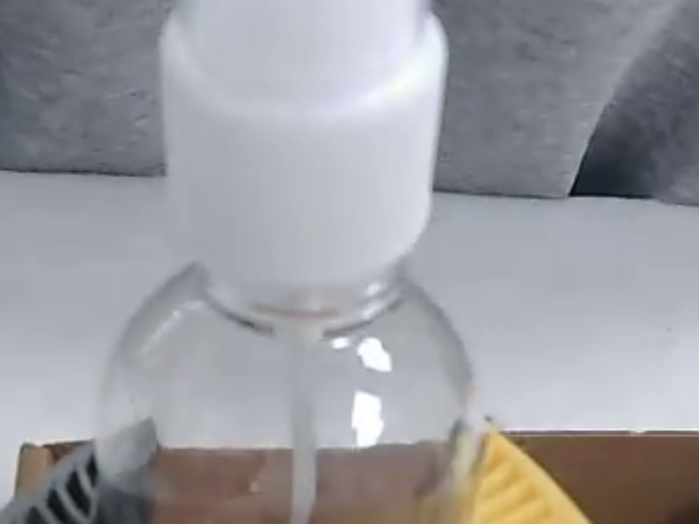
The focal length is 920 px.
Tell me the distance between the camera and the spot at pixel (x=470, y=82).
a: 16 cm
b: 52 cm
c: 24 cm
d: 35 cm
d: 35 cm
Tell me the distance between the camera and the spot at pixel (x=582, y=96).
a: 37 cm
b: 54 cm
c: 81 cm
a: 37 cm
Tell me the distance between the camera and the spot at pixel (x=480, y=78).
a: 54 cm
b: 23 cm
c: 84 cm
d: 35 cm
d: 35 cm
Tell me the distance between the camera and the spot at pixel (x=289, y=478).
a: 10 cm
b: 5 cm
a: 10 cm
Tell me the distance between the camera and the spot at pixel (x=47, y=208).
a: 33 cm
b: 22 cm
a: 33 cm
Tell me the distance between the camera and the spot at pixel (x=452, y=484).
a: 23 cm
b: 50 cm
c: 11 cm
c: 11 cm
